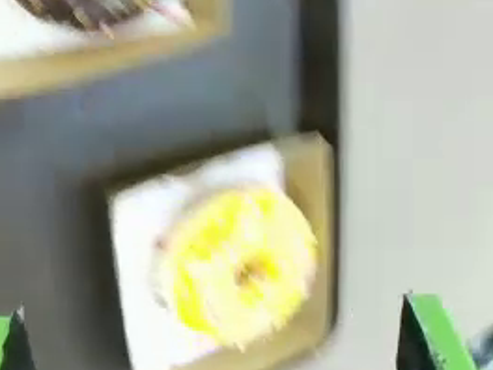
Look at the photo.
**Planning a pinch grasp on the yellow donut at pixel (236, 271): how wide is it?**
8.9cm

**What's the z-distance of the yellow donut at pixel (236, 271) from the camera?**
36.5cm

